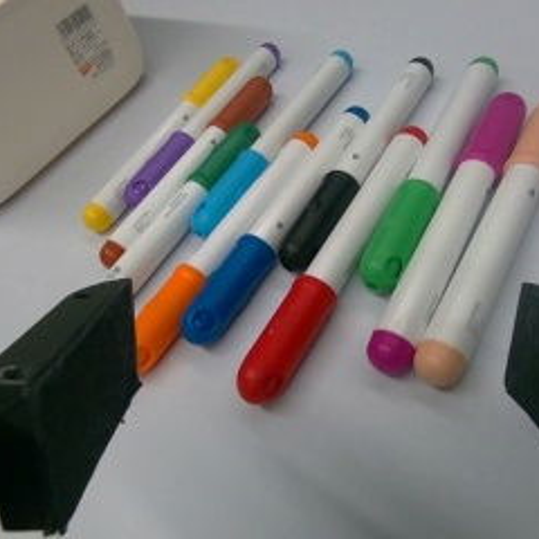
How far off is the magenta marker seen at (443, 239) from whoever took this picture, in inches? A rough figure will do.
7 inches
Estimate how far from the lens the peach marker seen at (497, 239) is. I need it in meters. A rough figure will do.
0.17 meters
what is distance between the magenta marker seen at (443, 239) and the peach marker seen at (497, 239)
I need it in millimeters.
18 millimeters
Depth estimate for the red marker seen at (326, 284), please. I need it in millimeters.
175 millimeters
